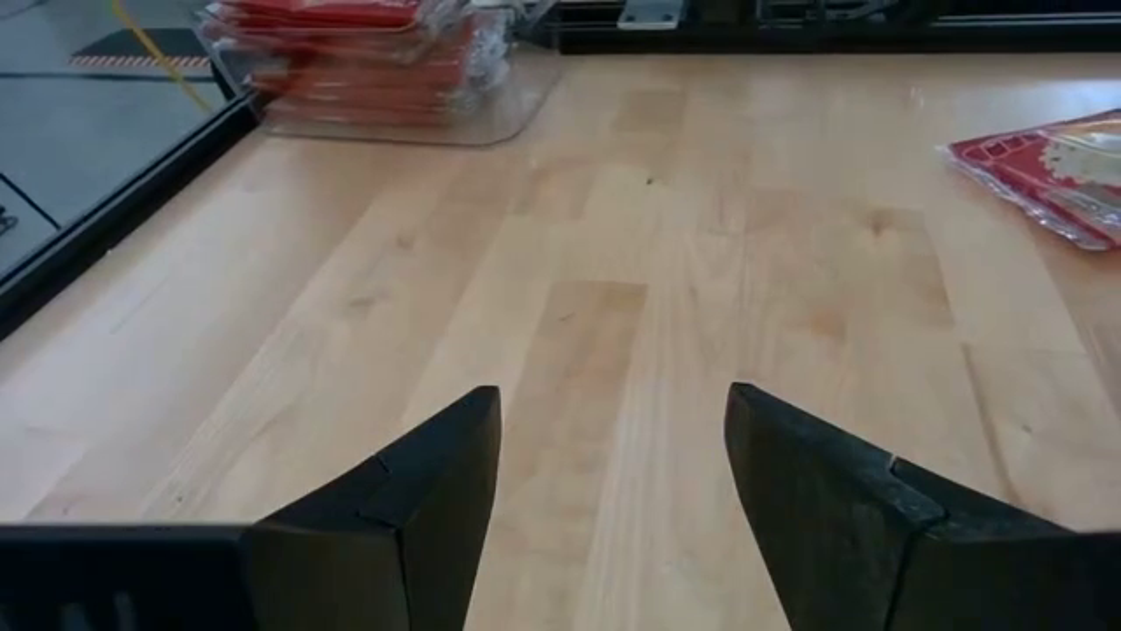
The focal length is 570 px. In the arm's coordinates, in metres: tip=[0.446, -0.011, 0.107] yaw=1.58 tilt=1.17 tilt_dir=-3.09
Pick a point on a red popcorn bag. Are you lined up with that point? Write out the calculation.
Red popcorn bag: pixel (1048, 165)
Going straight down, the gripper lands at: (627, 624)
Offset right in the image ≈ 0.240 m
Offset up in the image ≈ 0.209 m
Image right, in the arm's axes = (cos(yaw), sin(yaw)) = (cos(1.58), sin(1.58)) = (-0.009, 1.000)
Image up, in the arm's axes = (-sin(yaw), cos(yaw)) = (-1.000, -0.009)
Move = offset right × image right + offset up × image up = 0.240 × (-0.009, 1.000) + 0.209 × (-1.000, -0.009) = (-0.211, 0.238) m
Target = tip + move = (0.446, -0.011) + (-0.211, 0.238) = (0.235, 0.227) m
Length of the move = √((-0.211)² + 0.238²) = 0.318 m
Lined up (within 0.02 m)? 0.318 ≥ 0.02, so no
